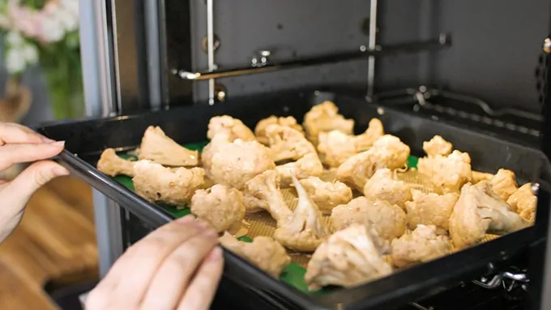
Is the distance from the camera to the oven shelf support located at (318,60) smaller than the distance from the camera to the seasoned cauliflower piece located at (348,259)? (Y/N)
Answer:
N
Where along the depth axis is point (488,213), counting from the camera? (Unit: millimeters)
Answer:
Looks like 854 millimeters.
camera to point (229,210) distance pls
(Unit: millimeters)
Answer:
Depth: 878 millimeters.
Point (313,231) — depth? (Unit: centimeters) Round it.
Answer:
I'd estimate 85 centimeters.
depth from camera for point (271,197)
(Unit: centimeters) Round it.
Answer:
Point (271,197) sits about 91 centimeters away.
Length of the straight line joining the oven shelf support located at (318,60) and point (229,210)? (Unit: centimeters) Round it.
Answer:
I get 33 centimeters.
